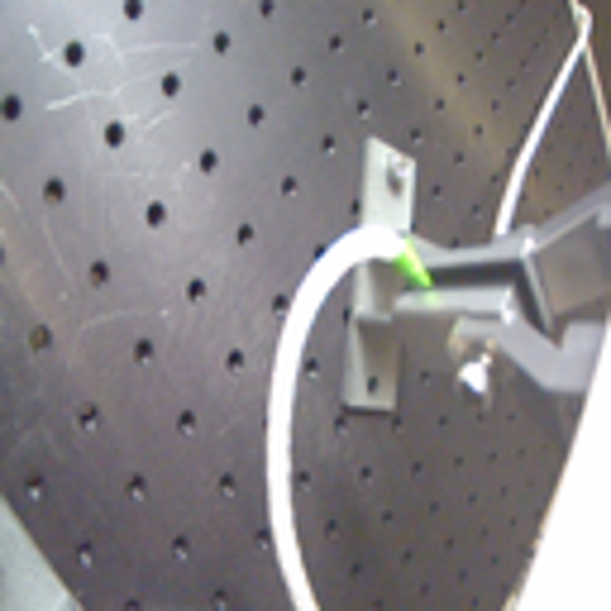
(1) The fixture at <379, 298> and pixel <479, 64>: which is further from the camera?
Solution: Pixel <479, 64> is deeper.
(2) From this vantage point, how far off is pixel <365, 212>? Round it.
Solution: It's about 21 centimeters away.
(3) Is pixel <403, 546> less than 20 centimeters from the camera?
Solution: no
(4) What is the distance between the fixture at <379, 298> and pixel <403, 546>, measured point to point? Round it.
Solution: ~10 centimeters
